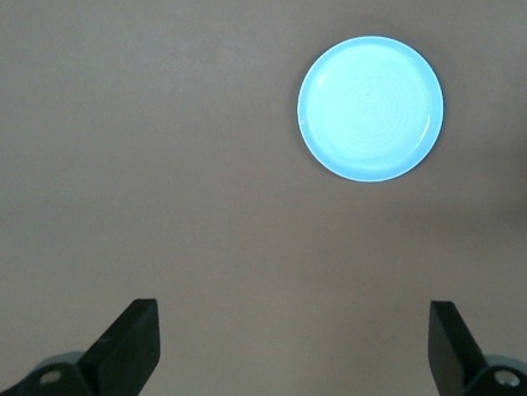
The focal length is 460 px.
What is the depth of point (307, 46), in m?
0.60
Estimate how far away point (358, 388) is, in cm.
65.9
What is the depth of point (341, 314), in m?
0.65
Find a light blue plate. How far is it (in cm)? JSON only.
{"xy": [370, 101], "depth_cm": 60.0}
